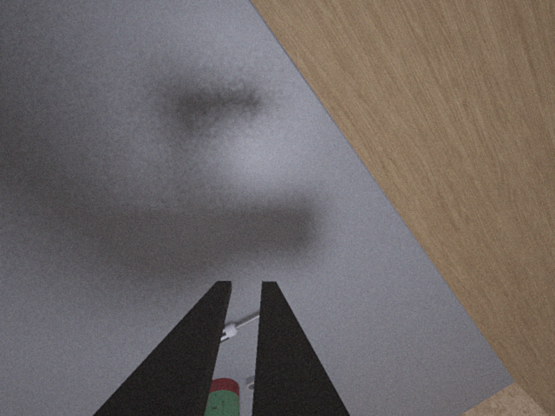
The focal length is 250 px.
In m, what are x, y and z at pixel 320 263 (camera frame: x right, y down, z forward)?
(0.047, 0.060, 0.269)

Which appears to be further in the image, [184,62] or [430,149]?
[430,149]

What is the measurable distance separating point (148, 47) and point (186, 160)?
0.083m

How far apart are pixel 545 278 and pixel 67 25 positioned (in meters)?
1.972

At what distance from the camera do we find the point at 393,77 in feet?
2.650

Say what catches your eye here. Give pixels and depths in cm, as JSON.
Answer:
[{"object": "nut", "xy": [250, 383], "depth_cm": 31.2}]

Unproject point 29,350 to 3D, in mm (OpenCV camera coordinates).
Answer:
(-258, 148, 256)

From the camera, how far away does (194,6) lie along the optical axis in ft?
0.562

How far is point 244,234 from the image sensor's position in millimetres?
242

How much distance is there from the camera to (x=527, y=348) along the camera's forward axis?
4.954ft

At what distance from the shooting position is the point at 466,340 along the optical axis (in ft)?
1.174

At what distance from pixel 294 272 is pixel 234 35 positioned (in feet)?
0.727

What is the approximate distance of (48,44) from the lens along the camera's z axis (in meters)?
0.168

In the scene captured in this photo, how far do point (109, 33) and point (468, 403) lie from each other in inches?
27.10

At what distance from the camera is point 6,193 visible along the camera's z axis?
198mm

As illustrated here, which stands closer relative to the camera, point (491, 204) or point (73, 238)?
point (73, 238)

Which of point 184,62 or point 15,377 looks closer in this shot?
point 184,62

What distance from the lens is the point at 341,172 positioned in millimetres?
233
